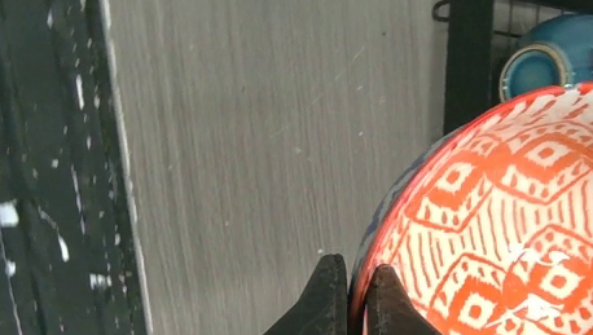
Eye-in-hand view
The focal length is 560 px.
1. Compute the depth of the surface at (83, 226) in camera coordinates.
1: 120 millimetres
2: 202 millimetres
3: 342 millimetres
3
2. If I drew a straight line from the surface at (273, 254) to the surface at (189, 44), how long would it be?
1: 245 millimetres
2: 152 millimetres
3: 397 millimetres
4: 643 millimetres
2
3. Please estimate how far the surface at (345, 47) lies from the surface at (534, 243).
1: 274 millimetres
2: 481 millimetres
1
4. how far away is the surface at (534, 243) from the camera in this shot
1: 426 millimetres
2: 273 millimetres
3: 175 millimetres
3
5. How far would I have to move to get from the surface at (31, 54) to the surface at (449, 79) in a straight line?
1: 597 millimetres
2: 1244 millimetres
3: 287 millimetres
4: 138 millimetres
3
